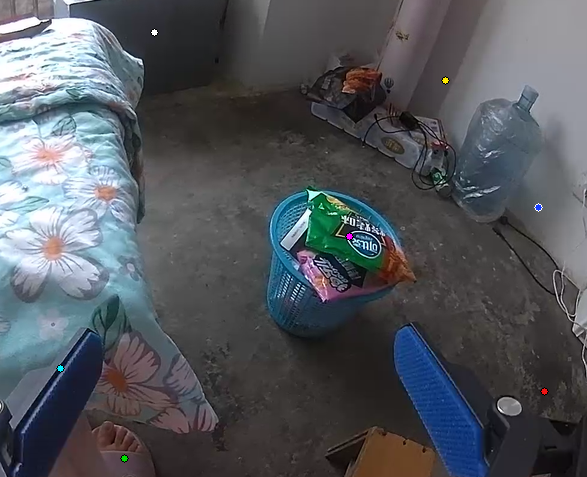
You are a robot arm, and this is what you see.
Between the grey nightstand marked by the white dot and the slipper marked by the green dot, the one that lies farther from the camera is the grey nightstand.
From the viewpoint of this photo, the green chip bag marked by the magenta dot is 610 mm away.
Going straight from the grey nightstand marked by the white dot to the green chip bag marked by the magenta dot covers 1010 mm.
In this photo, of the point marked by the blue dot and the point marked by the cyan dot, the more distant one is the point marked by the blue dot.
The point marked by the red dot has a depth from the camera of 819 mm.
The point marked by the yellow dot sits 1363 mm from the camera.
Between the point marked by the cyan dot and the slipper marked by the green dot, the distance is 545 mm.
